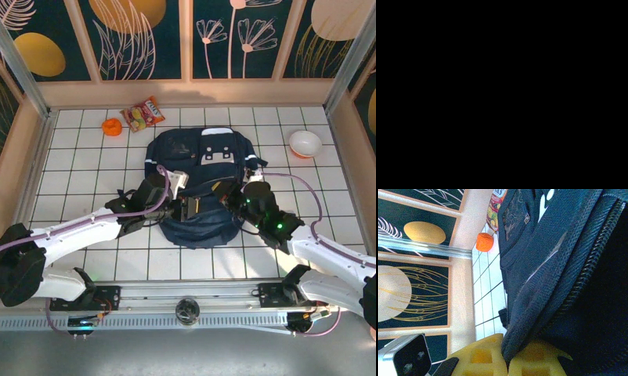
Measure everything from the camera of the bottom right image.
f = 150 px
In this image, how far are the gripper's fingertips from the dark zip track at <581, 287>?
I'd put it at 2.2 in.
